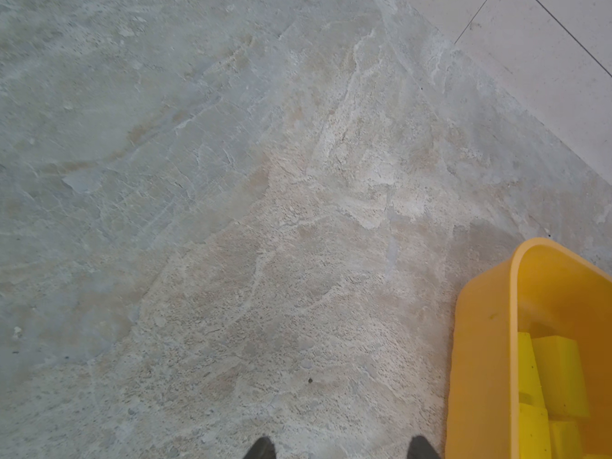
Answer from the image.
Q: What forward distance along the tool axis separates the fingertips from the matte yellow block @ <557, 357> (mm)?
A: 124 mm
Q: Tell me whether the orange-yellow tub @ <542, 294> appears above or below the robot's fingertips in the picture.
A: above
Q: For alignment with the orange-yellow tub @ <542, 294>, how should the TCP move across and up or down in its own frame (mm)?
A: 175 mm right; 50 mm down
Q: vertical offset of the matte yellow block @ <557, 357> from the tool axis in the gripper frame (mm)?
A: 77 mm down
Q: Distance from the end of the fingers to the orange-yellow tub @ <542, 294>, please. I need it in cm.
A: 24.9 cm
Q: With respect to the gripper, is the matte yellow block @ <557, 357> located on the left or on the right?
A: right
